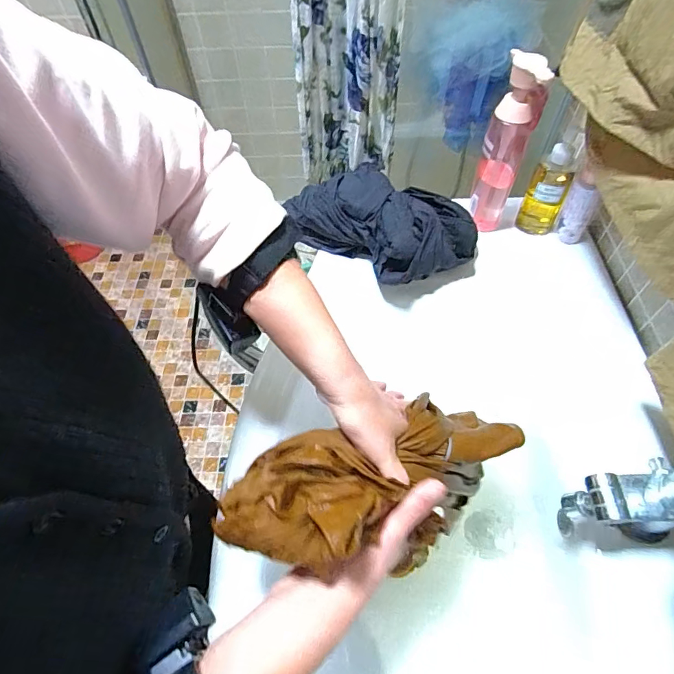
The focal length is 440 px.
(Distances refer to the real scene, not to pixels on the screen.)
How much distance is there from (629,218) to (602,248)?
7.41 inches

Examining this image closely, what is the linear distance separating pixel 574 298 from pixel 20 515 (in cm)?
69.1

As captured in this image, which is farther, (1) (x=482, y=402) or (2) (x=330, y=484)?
(1) (x=482, y=402)

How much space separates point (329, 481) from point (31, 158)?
0.869 ft

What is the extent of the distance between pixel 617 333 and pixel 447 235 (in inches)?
10.83

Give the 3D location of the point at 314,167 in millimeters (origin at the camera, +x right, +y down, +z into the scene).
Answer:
(-39, -295, 766)

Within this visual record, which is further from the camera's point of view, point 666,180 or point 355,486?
point 666,180

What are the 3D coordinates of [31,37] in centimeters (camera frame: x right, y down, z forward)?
(-14.6, -14.3, 21.1)

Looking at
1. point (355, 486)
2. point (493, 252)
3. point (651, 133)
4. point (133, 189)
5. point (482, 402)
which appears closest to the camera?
point (133, 189)

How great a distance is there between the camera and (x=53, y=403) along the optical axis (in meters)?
0.224

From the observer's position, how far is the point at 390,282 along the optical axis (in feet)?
1.957

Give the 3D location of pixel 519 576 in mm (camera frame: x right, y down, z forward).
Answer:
(222, 292, 536)

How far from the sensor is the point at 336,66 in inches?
25.31

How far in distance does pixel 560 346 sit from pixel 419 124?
521mm

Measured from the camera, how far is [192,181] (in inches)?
12.67

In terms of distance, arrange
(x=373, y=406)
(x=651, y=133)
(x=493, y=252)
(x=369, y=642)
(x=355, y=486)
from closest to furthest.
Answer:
(x=355, y=486) < (x=373, y=406) < (x=651, y=133) < (x=369, y=642) < (x=493, y=252)

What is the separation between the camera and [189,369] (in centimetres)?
167.6

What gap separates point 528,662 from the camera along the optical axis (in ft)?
1.595

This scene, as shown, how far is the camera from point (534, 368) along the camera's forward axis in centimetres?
64.3

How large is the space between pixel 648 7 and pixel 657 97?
82 mm

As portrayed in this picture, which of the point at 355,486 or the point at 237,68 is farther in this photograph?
the point at 237,68

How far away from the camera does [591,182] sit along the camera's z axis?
0.598 m

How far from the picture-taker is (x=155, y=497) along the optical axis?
31.8 cm
